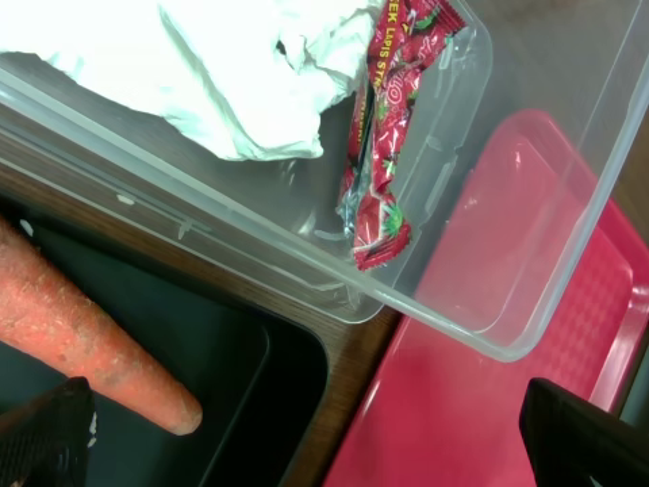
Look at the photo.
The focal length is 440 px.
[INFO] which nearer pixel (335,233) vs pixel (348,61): pixel (348,61)
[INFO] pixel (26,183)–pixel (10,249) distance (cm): 3.6
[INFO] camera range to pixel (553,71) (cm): 31.7
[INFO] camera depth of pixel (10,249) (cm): 13.3
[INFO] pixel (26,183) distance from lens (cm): 15.7
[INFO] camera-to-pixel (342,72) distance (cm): 17.5
